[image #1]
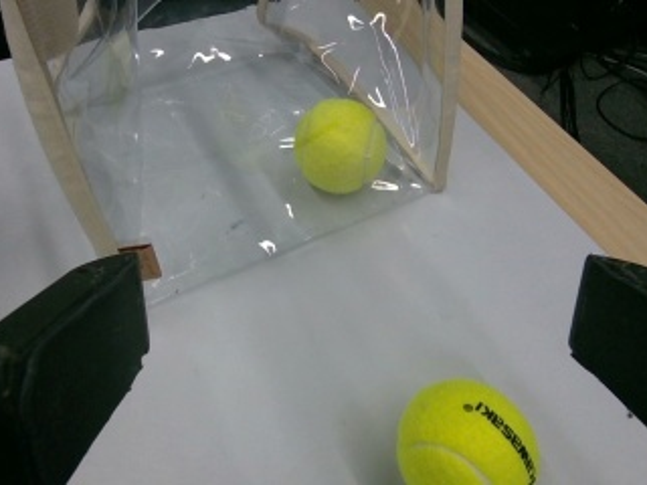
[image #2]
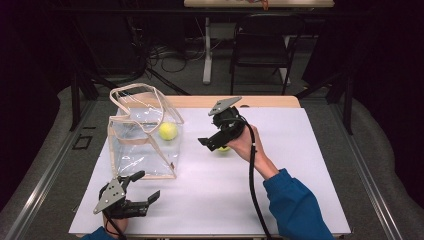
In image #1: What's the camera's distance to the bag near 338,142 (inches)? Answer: The camera is 11.4 in from the bag near 338,142.
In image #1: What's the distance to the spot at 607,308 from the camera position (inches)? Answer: 3.2 in from the camera.
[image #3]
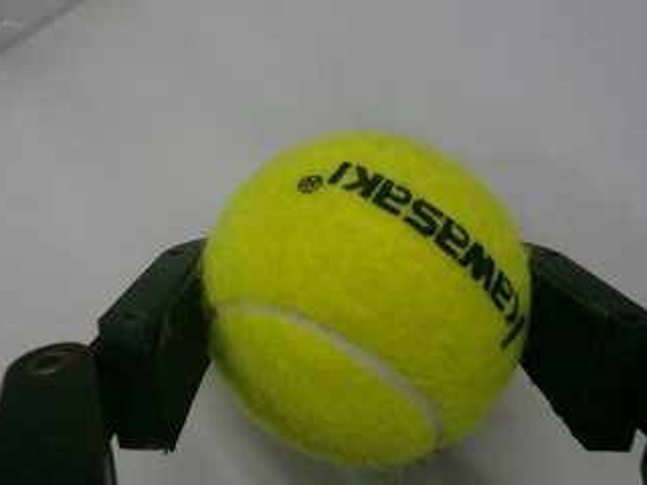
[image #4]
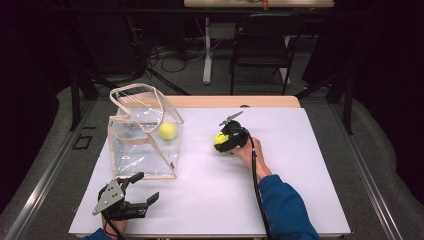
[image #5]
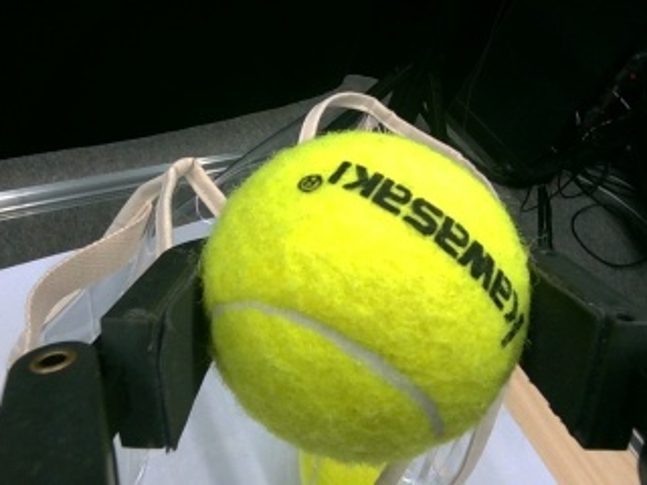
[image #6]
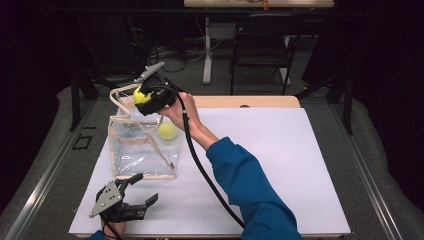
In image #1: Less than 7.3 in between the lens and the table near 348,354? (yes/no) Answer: no
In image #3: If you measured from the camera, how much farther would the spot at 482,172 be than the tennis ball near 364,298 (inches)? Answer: 2.9 in farther.
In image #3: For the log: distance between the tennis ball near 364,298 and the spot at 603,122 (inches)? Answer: Close to 5.0 in.
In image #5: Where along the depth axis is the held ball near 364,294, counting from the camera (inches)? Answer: Approximately 2.7 in.
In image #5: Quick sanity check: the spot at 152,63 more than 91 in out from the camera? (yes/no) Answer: no
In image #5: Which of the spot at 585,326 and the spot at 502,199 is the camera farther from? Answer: I'd go with the spot at 502,199.
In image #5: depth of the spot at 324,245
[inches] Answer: 2.8 in.
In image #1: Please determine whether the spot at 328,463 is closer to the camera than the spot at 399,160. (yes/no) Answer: yes
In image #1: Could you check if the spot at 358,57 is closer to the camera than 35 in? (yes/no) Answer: yes
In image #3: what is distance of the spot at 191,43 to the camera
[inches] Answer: Depth: 6.3 in.
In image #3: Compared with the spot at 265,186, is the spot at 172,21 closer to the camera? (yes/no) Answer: no
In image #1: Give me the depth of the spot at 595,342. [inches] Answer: Roughly 3.4 in from the viewpoint.
